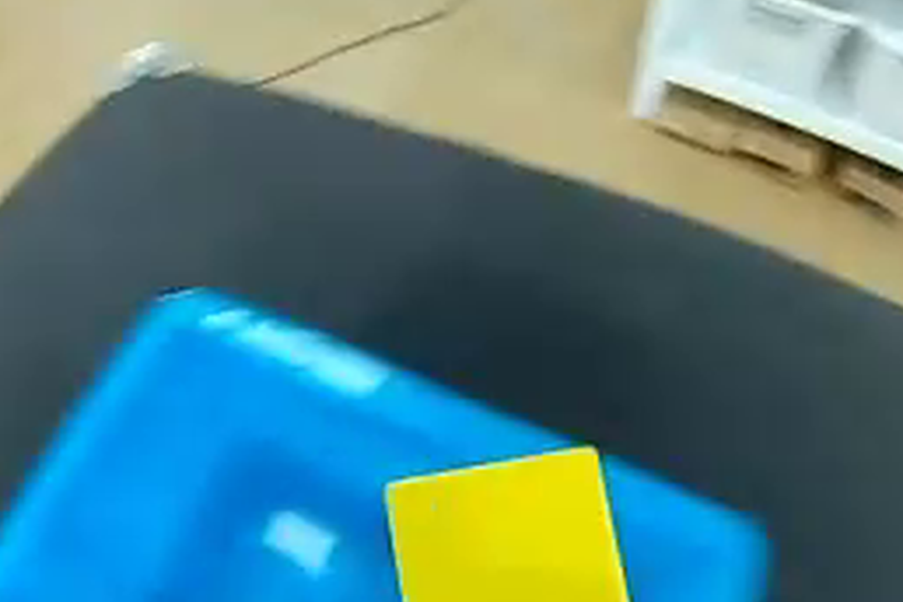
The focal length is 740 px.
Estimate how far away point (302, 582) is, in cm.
21.7
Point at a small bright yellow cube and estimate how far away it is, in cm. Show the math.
Location: (505, 551)
Edges: (404, 592), (618, 554)
Size in pixels = √((618 − 404)² + (592 − 554)²) = 217 px
Physical size ≈ 3.3 cm
Distance = focal length × physical size ÷ size in pixels = 740 × 3.3 ÷ 217 = 11.3 cm
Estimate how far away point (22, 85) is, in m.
1.475
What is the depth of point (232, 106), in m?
0.335
